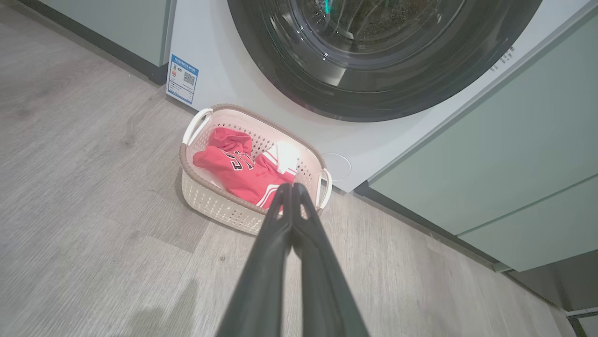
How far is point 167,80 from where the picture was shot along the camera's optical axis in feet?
1.94

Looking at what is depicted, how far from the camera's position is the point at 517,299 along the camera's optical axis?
3.279 ft

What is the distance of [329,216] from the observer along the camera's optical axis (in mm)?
717

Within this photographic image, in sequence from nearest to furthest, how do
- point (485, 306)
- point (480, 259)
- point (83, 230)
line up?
point (83, 230) → point (485, 306) → point (480, 259)

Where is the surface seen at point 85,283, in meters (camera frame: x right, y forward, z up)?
(-0.353, 0.358, -0.175)

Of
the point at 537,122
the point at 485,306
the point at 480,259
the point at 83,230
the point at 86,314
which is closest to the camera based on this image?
the point at 86,314

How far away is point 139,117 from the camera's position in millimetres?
579

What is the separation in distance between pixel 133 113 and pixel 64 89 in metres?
0.16

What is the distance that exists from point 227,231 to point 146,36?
502 mm

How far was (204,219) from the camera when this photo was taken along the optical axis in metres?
0.52

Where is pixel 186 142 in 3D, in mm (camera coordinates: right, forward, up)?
(-203, 411, 62)

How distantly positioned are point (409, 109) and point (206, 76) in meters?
0.48

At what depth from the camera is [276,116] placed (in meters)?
0.60

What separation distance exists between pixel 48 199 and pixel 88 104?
259mm

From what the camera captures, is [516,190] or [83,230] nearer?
[83,230]

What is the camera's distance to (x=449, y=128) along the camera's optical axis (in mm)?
547

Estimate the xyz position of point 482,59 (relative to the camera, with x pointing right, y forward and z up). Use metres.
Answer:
(0.320, 0.385, 0.205)

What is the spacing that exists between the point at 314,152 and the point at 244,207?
0.26m

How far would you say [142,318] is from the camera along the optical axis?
370mm

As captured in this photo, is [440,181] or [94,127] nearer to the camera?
[94,127]

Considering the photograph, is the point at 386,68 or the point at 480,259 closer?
the point at 386,68

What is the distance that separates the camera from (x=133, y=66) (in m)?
0.65

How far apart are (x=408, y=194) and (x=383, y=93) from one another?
39.2cm
